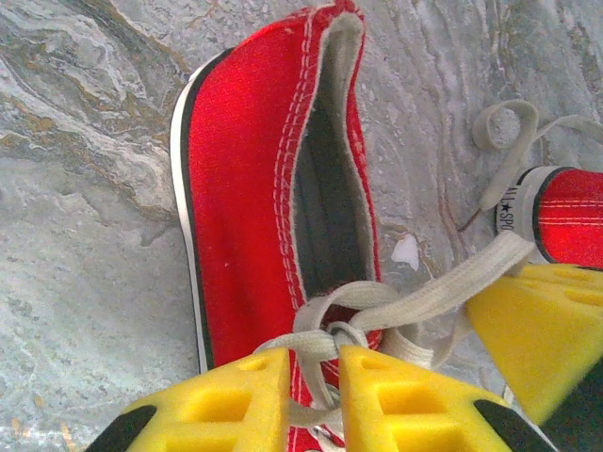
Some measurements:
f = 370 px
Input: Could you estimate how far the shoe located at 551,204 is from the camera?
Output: 21.3 cm
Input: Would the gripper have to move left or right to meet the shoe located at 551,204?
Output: right
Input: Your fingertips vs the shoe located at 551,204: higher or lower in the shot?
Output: lower
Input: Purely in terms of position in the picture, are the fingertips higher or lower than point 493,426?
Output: higher
